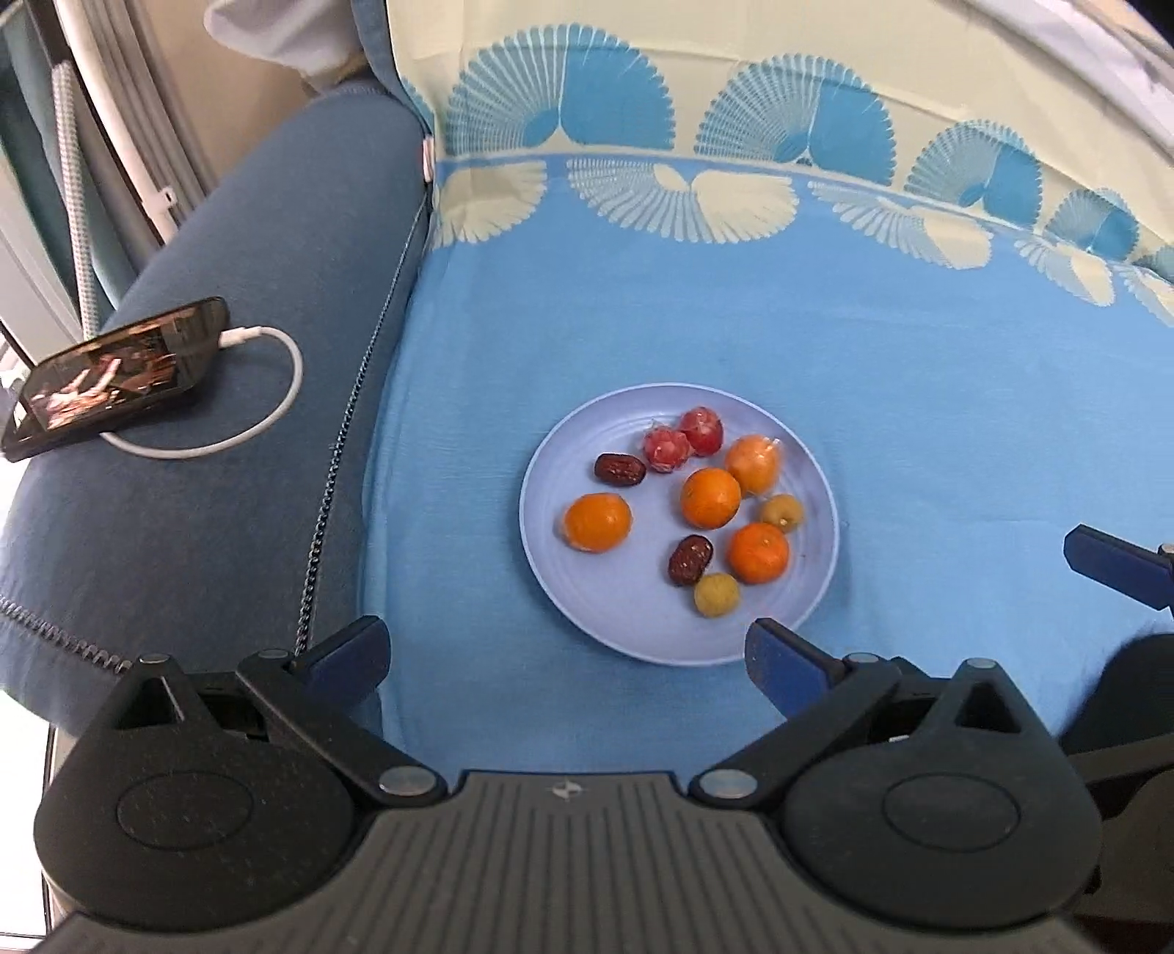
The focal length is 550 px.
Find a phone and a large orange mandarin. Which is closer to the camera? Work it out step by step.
Phone: pixel (116, 376), depth ≈ 20.6 cm
Large orange mandarin: pixel (711, 494), depth ≈ 31.7 cm
Comparison: 20.6 < 31.7
Answer: phone
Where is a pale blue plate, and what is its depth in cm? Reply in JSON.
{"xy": [621, 597], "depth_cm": 31.1}
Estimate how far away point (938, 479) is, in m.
0.34
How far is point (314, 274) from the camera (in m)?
0.32
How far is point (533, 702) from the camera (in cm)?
28.3
